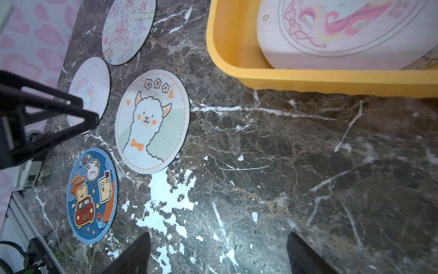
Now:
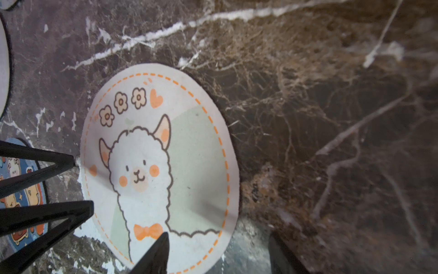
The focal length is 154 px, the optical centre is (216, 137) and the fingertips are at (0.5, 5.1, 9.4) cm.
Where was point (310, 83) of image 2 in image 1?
[308, 153]
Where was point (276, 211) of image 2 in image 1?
[286, 219]
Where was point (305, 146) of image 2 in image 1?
[304, 185]
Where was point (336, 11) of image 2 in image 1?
[322, 123]
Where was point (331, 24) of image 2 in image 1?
[319, 128]
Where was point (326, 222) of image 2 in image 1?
[314, 228]
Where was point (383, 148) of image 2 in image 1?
[342, 192]
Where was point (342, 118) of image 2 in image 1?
[324, 174]
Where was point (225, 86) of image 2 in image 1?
[262, 145]
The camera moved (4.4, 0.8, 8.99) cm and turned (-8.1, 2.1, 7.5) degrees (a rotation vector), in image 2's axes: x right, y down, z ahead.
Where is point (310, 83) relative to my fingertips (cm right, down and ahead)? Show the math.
Same point in image 1: (308, 153)
Lens distortion: small, but non-square pixels can throw off triangulation
Depth: about 8.6 cm
Right of the camera: about 5.3 cm
Down from the camera: about -2.8 cm
From the fingertips = (right, down, depth) - fingertips = (5.3, -2.8, 8.6) - (0.5, 5.1, 9.4) = (4.8, -7.9, -0.8) cm
Between the fingers? no
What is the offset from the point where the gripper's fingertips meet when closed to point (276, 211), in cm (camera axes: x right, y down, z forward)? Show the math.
Same point in image 1: (286, 219)
Lens distortion: small, but non-square pixels can throw off triangulation
Depth: about 9.7 cm
Right of the camera: about 3.8 cm
Down from the camera: about 4.4 cm
From the fingertips = (right, down, depth) - fingertips = (3.8, 4.4, 9.7) - (0.5, 5.1, 9.4) = (3.3, -0.7, 0.3) cm
Between the fingers? maybe
